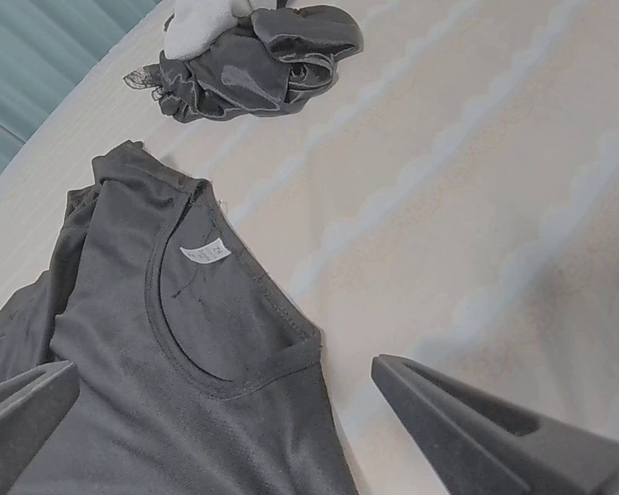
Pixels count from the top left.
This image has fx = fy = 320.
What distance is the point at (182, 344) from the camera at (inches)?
7.8 in
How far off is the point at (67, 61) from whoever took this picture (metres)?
1.050 m
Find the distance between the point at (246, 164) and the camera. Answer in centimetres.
25.2 cm
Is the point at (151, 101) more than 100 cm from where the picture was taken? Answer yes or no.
no
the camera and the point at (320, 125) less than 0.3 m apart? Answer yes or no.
yes
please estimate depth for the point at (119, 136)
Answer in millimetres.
406 mm
